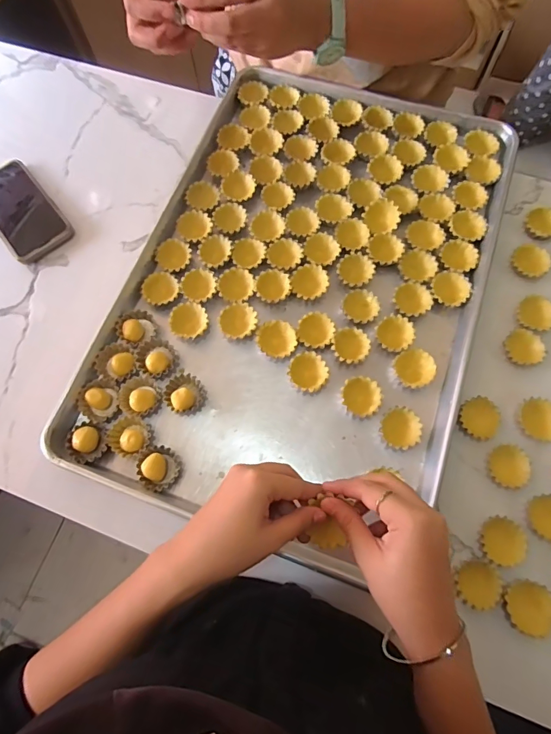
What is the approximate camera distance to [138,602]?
26.6cm

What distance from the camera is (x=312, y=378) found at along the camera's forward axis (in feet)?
1.507

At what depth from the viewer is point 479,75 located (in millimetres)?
1617

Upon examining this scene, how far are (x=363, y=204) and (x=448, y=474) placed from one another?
13.40 inches

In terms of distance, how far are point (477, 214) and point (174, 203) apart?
38.3 cm

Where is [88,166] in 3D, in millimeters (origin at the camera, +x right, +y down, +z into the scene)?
(-263, -282, 577)

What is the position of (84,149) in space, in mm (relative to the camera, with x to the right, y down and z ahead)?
(-273, -311, 588)

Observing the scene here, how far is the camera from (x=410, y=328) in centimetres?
46.8

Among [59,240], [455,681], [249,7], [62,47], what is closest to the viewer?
[455,681]

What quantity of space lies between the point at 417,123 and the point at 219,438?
1.636ft

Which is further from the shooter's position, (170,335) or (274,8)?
(170,335)

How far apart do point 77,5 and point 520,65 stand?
1442mm

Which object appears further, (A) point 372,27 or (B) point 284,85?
(B) point 284,85

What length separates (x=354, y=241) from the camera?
509 millimetres

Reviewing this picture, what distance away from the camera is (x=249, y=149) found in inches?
22.07

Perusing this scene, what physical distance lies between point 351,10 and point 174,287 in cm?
33.7

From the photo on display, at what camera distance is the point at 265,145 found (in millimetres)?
562

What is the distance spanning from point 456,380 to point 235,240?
12.23 inches

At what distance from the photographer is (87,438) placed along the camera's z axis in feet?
1.439

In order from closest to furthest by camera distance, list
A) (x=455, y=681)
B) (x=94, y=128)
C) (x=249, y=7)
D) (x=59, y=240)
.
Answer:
(x=455, y=681) < (x=249, y=7) < (x=59, y=240) < (x=94, y=128)

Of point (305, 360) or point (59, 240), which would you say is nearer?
point (305, 360)

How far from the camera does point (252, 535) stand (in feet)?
0.934

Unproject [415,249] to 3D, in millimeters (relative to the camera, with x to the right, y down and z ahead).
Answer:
(171, -145, 503)
